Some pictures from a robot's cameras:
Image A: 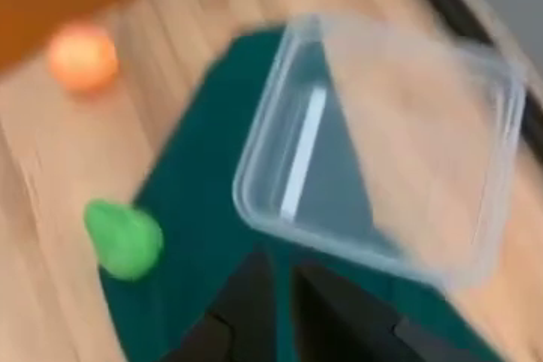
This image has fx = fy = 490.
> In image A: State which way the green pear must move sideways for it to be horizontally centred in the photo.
right
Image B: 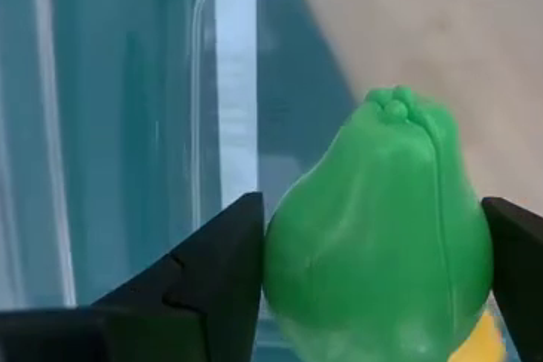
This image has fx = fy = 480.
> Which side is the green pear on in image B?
right
